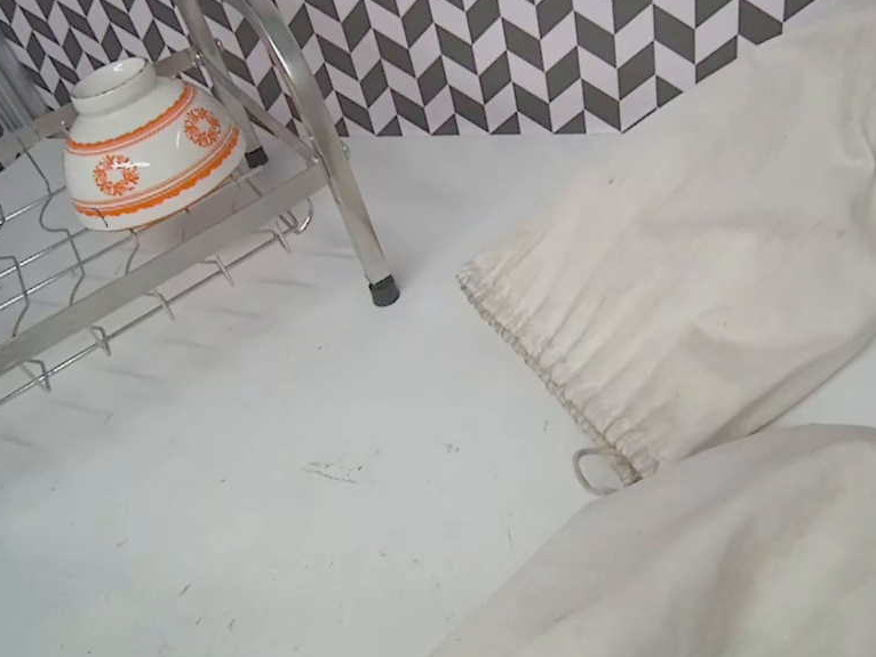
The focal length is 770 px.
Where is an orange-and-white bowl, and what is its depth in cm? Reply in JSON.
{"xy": [154, 143], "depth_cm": 46.2}
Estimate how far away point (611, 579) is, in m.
0.181
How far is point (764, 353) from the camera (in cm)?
31.1
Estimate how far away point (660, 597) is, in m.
0.174
